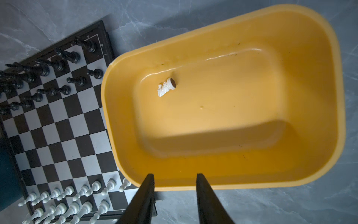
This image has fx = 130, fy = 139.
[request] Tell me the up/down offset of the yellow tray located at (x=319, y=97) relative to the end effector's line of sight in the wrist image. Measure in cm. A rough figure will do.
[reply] 4 cm up
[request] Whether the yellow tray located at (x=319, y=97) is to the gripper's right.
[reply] yes
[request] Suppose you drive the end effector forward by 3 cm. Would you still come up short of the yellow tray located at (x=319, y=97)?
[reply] yes
